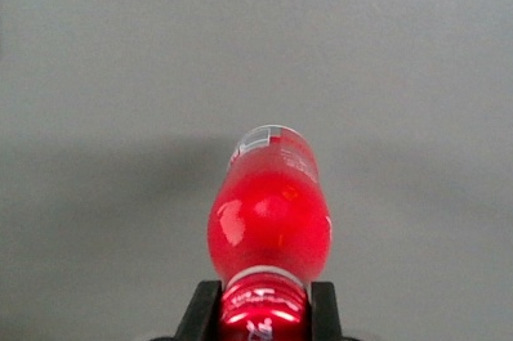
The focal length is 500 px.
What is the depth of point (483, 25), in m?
0.456
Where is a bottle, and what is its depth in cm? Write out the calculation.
Pixel: (268, 223)
Endpoints: (212, 256), (326, 256)
Apparent size = 326 - 212 = 114 px
Physical size ≈ 4.3 cm
Distance = focal length * physical size / apparent size = 500 * 4.3 / 114 = 18.9 cm
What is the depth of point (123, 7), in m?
0.426
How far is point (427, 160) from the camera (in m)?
0.481
